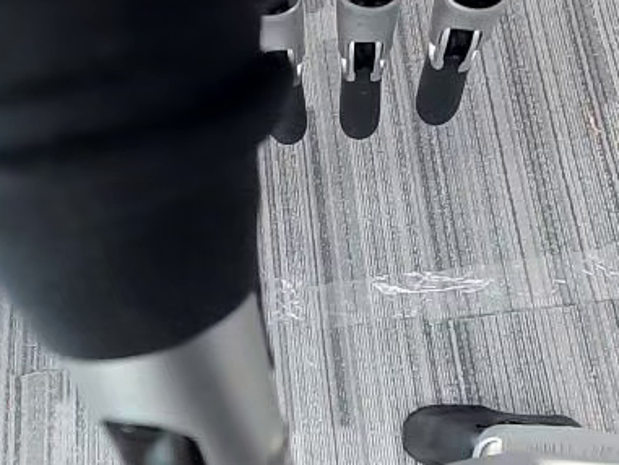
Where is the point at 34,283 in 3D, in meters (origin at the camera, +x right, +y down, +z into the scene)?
(-0.027, 0.005, 0.048)

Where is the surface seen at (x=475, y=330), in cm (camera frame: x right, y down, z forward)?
(18.4, 11.0, 54.7)

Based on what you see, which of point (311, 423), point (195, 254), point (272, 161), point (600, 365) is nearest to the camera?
point (195, 254)

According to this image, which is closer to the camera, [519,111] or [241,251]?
[241,251]

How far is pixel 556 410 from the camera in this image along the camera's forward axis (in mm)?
511

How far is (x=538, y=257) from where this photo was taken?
545mm

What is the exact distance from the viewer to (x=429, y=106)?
0.194 m

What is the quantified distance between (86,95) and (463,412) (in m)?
0.533

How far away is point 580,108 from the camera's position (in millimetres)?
563

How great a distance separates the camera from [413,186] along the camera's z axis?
60.2 centimetres

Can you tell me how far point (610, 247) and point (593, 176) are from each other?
0.080 metres

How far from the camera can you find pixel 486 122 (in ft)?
1.940

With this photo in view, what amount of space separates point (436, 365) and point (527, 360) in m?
0.095

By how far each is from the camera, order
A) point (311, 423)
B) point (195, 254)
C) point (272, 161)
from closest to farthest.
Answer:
point (195, 254)
point (311, 423)
point (272, 161)

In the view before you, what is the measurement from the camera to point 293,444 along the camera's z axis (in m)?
0.584

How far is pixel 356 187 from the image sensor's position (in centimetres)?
62.6

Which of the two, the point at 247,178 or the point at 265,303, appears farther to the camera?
the point at 265,303

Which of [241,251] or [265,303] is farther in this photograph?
[265,303]

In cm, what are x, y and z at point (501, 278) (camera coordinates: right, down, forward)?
(21.4, 5.2, 55.1)

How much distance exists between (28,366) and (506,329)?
2.223 ft

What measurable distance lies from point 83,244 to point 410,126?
0.609 m

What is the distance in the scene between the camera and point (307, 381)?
0.594 m

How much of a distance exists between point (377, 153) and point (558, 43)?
0.242 meters
